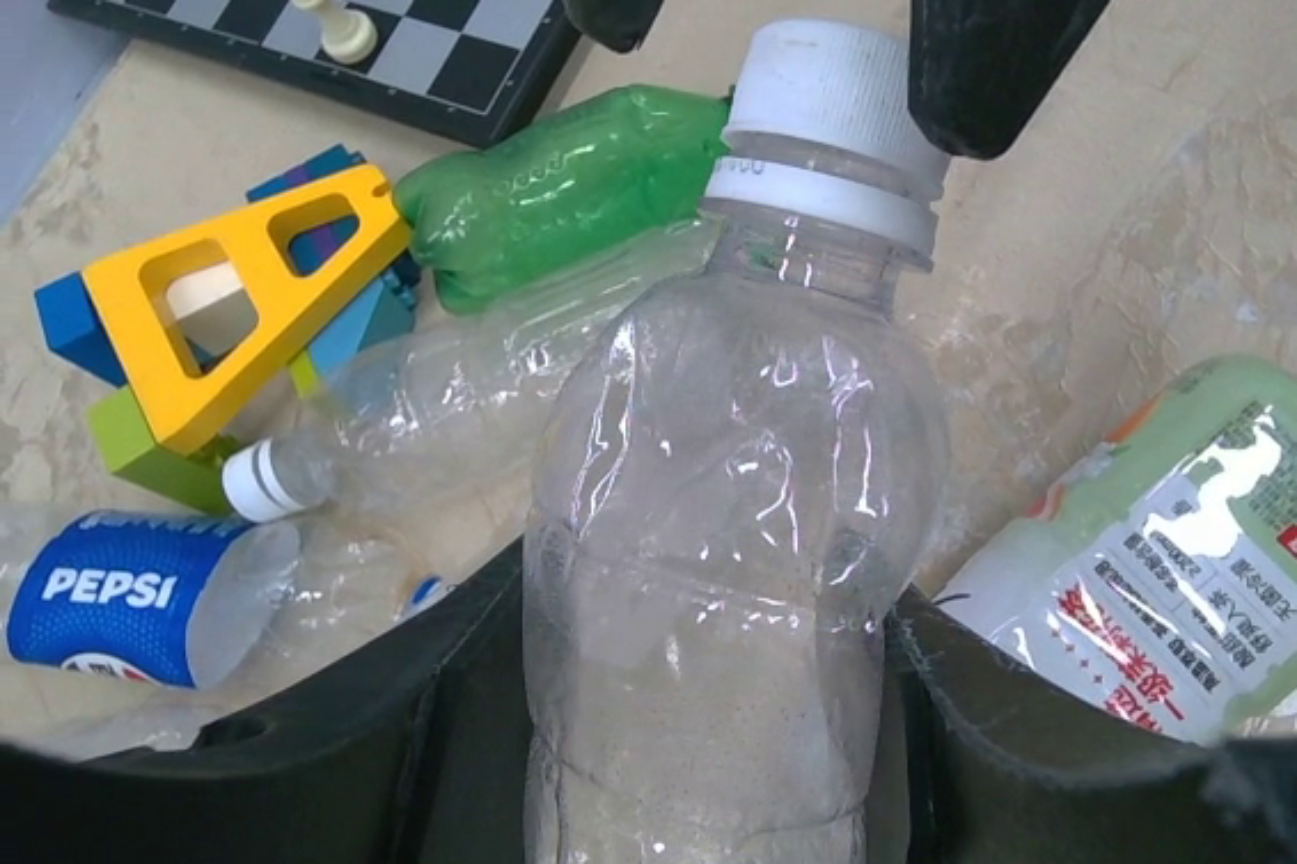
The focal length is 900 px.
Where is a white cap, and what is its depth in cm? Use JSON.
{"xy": [257, 496], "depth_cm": 33.5}
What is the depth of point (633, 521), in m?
0.100
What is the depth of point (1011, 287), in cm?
34.3
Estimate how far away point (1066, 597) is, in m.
0.233
